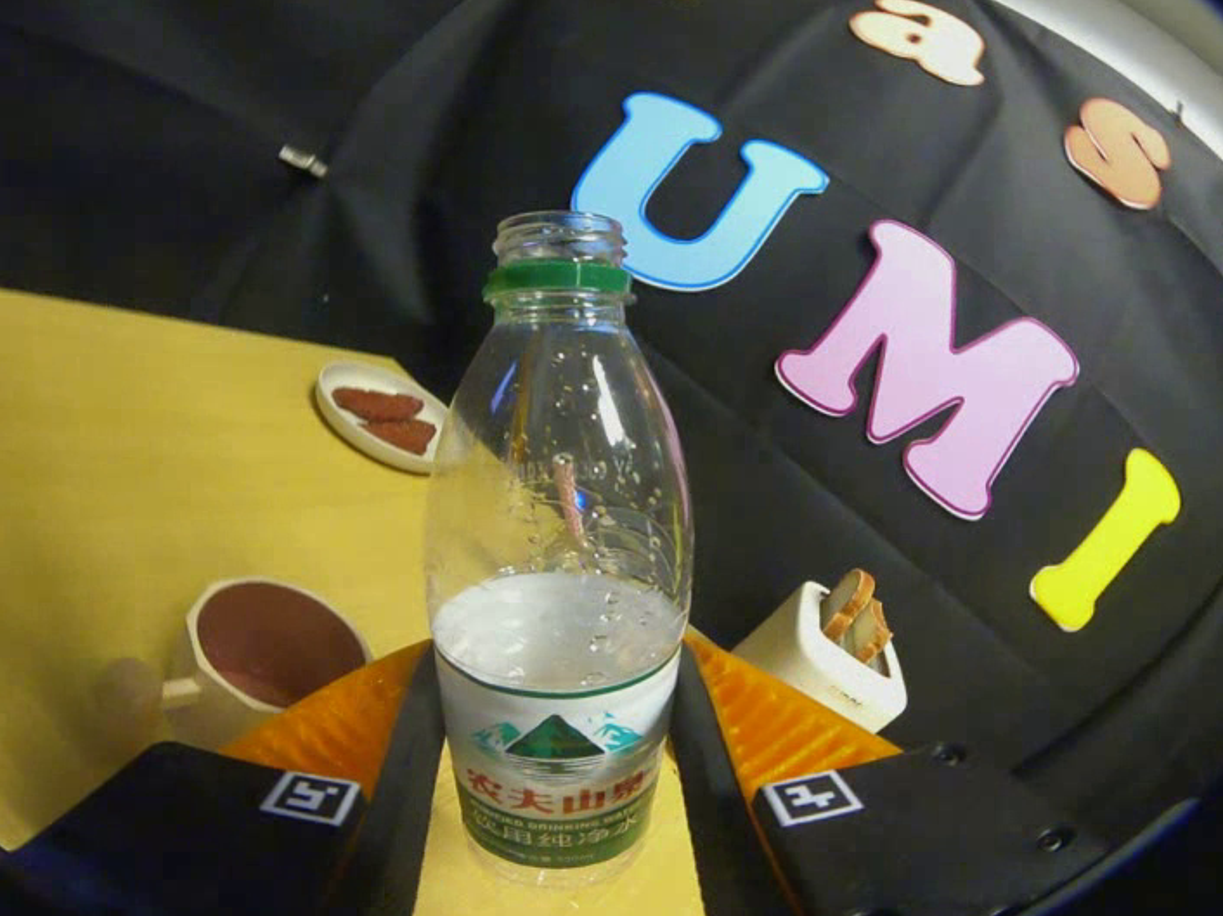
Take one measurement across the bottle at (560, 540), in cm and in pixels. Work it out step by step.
True span ≈ 5.4 cm
Endpoints: (423, 540), (692, 540)
Apparent span = 692 - 423 = 269 px
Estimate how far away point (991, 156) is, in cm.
53.4
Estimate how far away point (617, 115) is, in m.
0.737
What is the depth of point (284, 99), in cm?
74.3
